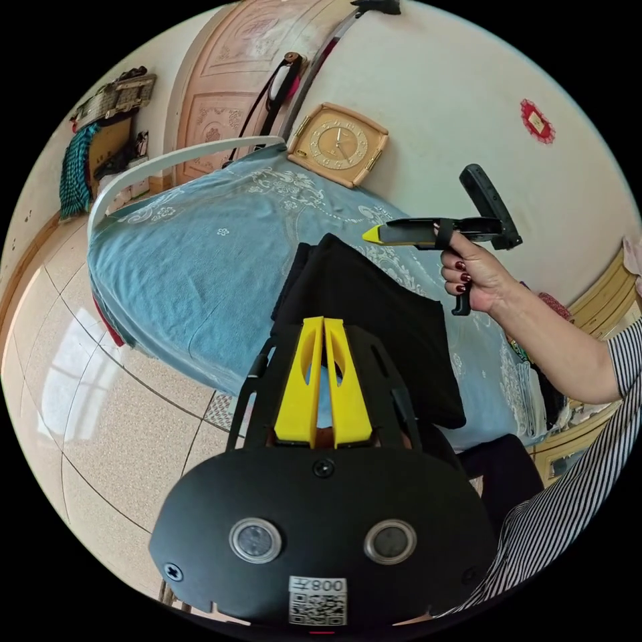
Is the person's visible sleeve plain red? No, the sleeve has dark and white stripes.
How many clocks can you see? You can see one clock.
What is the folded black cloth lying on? The blue bedspread.
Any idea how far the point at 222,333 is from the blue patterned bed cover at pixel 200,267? 15.6 centimeters.
